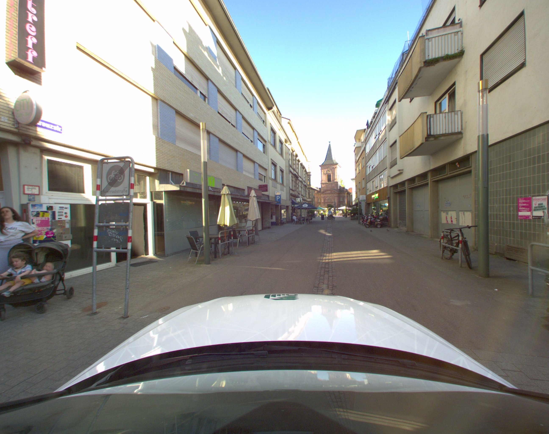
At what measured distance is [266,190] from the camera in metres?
17.6

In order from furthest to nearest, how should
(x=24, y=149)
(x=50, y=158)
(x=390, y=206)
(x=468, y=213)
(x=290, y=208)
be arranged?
(x=290, y=208), (x=390, y=206), (x=468, y=213), (x=50, y=158), (x=24, y=149)

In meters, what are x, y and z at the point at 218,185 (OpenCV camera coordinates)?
(-2.93, -1.44, 10.12)

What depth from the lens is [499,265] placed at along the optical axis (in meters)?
5.62

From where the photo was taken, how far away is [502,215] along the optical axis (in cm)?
654

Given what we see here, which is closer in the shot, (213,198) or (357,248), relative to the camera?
(357,248)

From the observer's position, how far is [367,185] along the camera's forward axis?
29.7 metres

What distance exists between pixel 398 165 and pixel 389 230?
16.1ft

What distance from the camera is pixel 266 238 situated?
12.5m

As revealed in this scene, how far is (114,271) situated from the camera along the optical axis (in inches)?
226

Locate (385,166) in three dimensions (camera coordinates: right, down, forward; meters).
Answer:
(10.25, -4.61, 19.61)

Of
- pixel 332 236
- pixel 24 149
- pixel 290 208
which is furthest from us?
pixel 290 208

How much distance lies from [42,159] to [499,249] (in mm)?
12819

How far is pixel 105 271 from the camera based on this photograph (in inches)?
227

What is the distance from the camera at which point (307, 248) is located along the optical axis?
909 cm

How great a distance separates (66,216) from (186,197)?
427 centimetres

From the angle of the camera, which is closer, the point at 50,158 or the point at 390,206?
the point at 50,158

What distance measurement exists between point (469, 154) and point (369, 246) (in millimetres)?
5159

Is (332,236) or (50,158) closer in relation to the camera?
(50,158)

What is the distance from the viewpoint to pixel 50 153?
492cm

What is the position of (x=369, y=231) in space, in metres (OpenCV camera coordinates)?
(7.33, 1.22, 16.46)

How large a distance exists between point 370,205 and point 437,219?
756 inches

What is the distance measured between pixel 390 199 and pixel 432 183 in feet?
24.9
